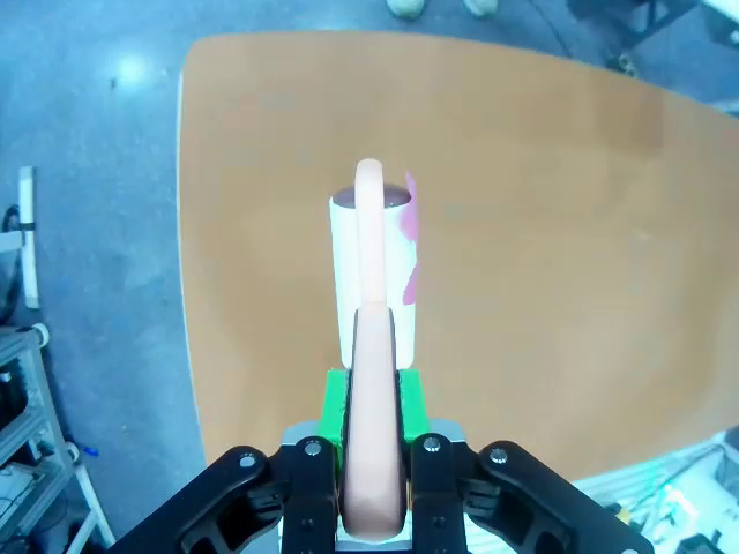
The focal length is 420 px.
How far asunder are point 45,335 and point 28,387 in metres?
0.21

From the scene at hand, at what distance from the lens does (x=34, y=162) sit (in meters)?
1.05

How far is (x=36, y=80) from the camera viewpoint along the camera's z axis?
995 mm

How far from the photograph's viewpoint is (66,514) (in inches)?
50.32

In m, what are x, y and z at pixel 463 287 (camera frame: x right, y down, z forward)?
(0.108, 0.005, 0.466)

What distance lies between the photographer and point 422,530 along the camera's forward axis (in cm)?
7.8

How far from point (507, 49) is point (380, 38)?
15.1 centimetres

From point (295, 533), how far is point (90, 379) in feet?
4.93

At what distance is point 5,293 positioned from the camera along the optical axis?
1.12m

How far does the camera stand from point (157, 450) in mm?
1280

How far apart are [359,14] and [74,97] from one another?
958 mm

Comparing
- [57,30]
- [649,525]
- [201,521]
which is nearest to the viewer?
[201,521]

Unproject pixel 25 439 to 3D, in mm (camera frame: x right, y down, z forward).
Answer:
(-1189, 540, 1031)

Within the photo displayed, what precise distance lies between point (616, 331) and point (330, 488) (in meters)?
0.54

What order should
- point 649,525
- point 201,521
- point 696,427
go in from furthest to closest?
1. point 649,525
2. point 696,427
3. point 201,521

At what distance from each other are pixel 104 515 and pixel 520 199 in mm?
1880

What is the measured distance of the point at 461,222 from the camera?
17.80 inches

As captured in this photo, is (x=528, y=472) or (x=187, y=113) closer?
(x=528, y=472)

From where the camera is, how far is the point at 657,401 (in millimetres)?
539

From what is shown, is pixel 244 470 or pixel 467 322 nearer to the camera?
pixel 244 470

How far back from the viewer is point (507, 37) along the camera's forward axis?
3.690 ft

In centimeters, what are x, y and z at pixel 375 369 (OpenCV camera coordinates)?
(0.3, 3.0, 14.4)

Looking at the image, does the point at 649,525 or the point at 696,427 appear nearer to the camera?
the point at 696,427
